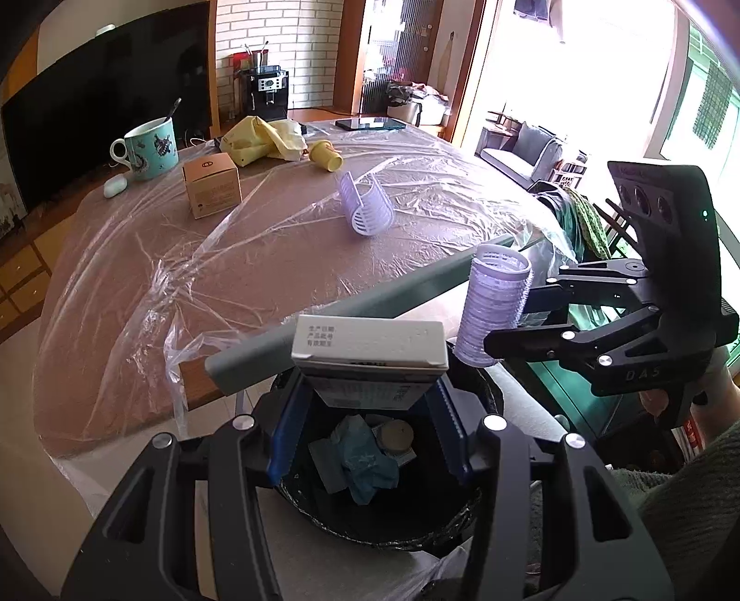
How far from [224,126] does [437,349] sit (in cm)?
175.2

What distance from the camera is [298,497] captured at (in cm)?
20.0

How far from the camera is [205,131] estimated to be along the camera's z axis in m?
1.086

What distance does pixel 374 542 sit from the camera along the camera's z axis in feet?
0.562

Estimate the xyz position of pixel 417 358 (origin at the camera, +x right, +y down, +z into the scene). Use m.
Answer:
(0.015, 0.017, 0.084)

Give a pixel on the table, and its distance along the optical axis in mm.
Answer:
(259, 259), 227 mm

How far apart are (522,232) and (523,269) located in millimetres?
212

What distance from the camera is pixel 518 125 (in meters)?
2.240

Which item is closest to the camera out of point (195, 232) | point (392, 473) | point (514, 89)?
point (195, 232)

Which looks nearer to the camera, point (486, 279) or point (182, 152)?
point (486, 279)

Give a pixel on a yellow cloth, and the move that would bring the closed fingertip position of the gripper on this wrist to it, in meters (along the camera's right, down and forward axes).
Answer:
(264,138), offset (-0.137, -0.251, 0.185)

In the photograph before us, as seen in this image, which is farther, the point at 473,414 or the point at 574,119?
the point at 574,119

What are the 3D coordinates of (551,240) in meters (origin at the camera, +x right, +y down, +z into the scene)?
(0.265, -0.087, 0.340)

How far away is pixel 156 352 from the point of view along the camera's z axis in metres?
0.156

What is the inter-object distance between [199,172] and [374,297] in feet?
0.729

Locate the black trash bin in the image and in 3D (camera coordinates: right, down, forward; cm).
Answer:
(323, 513), at (-3.9, 19.2, 20.2)

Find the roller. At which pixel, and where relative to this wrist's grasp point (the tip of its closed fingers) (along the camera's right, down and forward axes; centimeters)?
(496, 305), offset (6.9, -3.3, 0.9)

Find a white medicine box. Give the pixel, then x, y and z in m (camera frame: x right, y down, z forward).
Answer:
(370, 353), at (0.001, 0.016, 0.084)

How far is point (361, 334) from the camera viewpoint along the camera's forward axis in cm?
8.8

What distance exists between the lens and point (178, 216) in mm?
255

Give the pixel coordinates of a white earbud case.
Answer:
(114, 186)

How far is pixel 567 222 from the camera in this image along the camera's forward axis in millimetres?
778

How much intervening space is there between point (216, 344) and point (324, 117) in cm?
169.4
